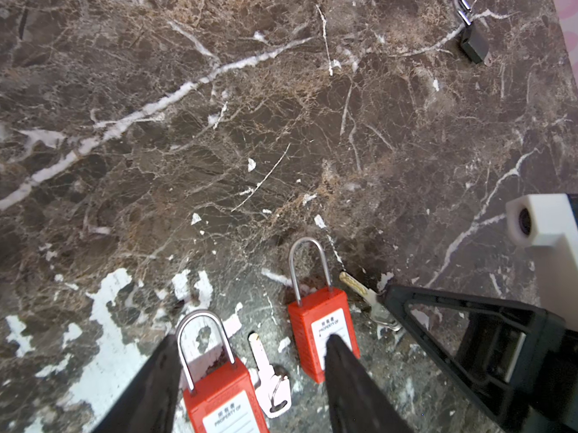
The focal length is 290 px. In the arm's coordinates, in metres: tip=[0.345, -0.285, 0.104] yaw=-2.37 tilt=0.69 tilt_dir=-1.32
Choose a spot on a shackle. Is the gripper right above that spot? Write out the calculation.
Shackle: pixel (305, 239)
Where the gripper would land: (189, 291)
Gap right in the picture ≈ 0.084 m
Gap up in the picture ≈ 0.029 m
Picture right, in the arm's axes = (cos(yaw), sin(yaw)) = (cos(-2.37), sin(-2.37)) = (-0.717, -0.697)
Picture up, in the arm's axes = (-sin(yaw), cos(yaw)) = (0.697, -0.717)
Move = gap right * picture right + gap up * picture up = 0.084 * (-0.717, -0.697) + 0.029 * (0.697, -0.717) = (-0.040, -0.079) m
Goal = tip + move = (0.345, -0.285) + (-0.040, -0.079) = (0.305, -0.364) m
Distance to move = sqrt((-0.040)^2 + (-0.079)^2) = 0.089 m
Lined up (within 0.02 m)? 0.089 >= 0.02, so no
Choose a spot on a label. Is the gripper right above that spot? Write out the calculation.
Label: pixel (231, 426)
Where the gripper would land: (189, 291)
Gap right in the picture ≈ 0.021 m
Gap up in the picture ≈ -0.068 m
Picture right, in the arm's axes = (cos(yaw), sin(yaw)) = (cos(-2.37), sin(-2.37)) = (-0.717, -0.697)
Picture up, in the arm's axes = (-sin(yaw), cos(yaw)) = (0.697, -0.717)
Move = gap right * picture right + gap up * picture up = 0.021 * (-0.717, -0.697) + (-0.068) * (0.697, -0.717) = (-0.062, 0.034) m
Goal = tip + move = (0.345, -0.285) + (-0.062, 0.034) = (0.283, -0.251) m
Distance to move = sqrt((-0.062)^2 + 0.034^2) = 0.071 m
Lined up (within 0.02 m)? 0.071 >= 0.02, so no
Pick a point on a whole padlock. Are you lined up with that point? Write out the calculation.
Whole padlock: pixel (319, 316)
Where the gripper would land: (189, 291)
Gap right in the picture ≈ 0.082 m
Gap up in the picture ≈ -0.019 m
Picture right, in the arm's axes = (cos(yaw), sin(yaw)) = (cos(-2.37), sin(-2.37)) = (-0.717, -0.697)
Picture up, in the arm's axes = (-sin(yaw), cos(yaw)) = (0.697, -0.717)
Move = gap right * picture right + gap up * picture up = 0.082 * (-0.717, -0.697) + (-0.019) * (0.697, -0.717) = (-0.072, -0.044) m
Goal = tip + move = (0.345, -0.285) + (-0.072, -0.044) = (0.273, -0.329) m
Distance to move = sqrt((-0.072)^2 + (-0.044)^2) = 0.084 m
Lined up (within 0.02 m)? 0.084 >= 0.02, so no
